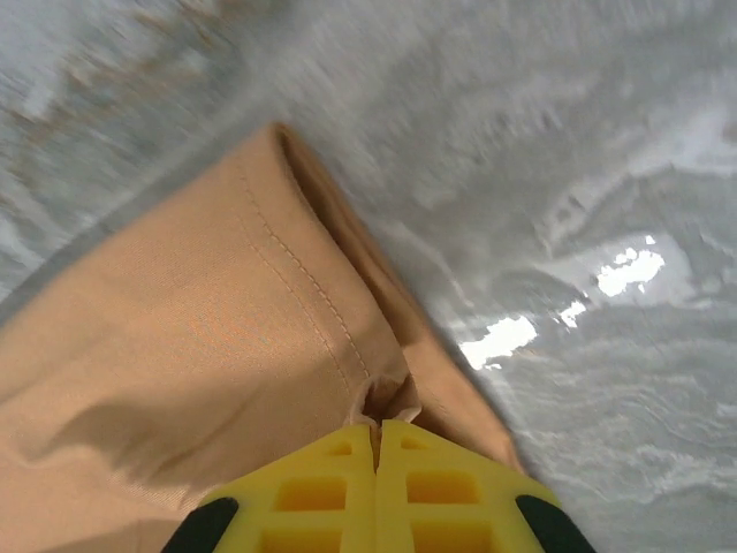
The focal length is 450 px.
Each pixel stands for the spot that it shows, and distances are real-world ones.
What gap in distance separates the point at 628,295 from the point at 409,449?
7.3 cm

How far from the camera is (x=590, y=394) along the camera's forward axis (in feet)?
0.413

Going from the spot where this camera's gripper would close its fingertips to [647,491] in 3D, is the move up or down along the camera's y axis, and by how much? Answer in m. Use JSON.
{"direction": "down", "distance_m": 0.030}

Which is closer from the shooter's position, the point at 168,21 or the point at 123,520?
the point at 168,21

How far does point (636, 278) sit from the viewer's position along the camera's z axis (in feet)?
0.368

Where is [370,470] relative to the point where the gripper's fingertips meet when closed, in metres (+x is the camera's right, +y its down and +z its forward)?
(-0.001, -0.004, -0.022)

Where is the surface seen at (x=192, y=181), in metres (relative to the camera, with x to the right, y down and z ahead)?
(-0.048, -0.026, 0.121)

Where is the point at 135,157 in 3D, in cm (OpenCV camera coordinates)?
(-6.4, -3.3, 12.1)

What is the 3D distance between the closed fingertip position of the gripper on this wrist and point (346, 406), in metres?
0.035

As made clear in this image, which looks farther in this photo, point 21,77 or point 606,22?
point 21,77

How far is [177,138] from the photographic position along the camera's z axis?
0.386 ft

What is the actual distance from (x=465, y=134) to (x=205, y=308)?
8.5 centimetres

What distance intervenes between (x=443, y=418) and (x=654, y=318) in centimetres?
6.2

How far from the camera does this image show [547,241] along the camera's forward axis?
0.112 metres

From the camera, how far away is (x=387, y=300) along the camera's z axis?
12.1 cm

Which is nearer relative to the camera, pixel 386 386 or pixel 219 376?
pixel 386 386

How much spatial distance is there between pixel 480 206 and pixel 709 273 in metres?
0.058

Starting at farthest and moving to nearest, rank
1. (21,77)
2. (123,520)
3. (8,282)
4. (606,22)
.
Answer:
(123,520) → (8,282) → (21,77) → (606,22)

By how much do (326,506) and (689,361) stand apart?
103mm

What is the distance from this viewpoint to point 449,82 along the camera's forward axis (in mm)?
103

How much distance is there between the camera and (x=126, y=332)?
0.452ft

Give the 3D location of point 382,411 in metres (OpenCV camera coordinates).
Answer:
(0.003, 0.034, 0.115)

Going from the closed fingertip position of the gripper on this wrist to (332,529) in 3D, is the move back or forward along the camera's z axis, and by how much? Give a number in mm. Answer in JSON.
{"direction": "back", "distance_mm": 35}

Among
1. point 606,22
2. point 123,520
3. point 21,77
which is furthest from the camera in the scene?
point 123,520

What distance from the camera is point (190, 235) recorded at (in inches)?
4.77

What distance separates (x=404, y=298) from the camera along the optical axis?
0.121 meters

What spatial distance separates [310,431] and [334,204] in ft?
0.223
